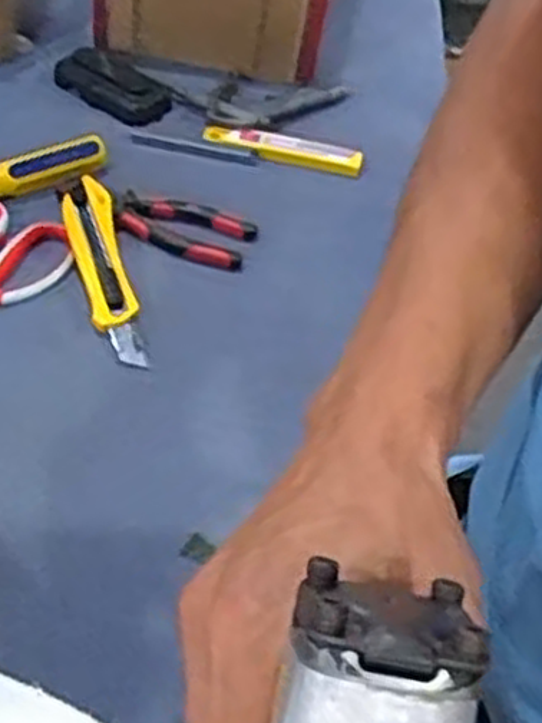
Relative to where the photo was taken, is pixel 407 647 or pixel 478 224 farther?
pixel 478 224

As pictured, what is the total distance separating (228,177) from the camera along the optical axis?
2.694ft

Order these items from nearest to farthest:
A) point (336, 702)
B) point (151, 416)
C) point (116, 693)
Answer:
point (336, 702), point (116, 693), point (151, 416)

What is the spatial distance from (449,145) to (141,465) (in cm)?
32.0

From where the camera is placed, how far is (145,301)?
700mm

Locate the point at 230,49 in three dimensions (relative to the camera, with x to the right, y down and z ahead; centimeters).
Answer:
(-3.7, -27.7, 88.5)

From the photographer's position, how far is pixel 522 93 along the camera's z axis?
0.365 metres

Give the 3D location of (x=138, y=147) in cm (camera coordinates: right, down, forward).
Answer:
(-11.2, -18.1, 83.3)

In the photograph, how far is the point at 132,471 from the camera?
61.5 centimetres

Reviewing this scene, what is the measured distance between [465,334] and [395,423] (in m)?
0.044

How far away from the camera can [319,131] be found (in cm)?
87.4

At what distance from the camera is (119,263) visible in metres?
0.719

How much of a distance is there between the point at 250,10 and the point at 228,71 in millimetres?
55

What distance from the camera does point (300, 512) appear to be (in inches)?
11.53

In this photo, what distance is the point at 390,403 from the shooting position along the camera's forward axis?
31.5 cm

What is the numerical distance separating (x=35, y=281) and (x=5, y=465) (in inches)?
6.10

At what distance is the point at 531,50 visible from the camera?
369 millimetres

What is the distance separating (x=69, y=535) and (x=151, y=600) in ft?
0.206

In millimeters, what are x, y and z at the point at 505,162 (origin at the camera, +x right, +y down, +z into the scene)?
(82, -70, 360)

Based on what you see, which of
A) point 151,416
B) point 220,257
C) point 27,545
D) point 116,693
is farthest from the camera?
point 220,257

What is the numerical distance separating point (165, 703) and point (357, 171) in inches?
19.28

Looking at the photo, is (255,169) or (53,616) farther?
(255,169)

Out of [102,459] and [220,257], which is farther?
[220,257]
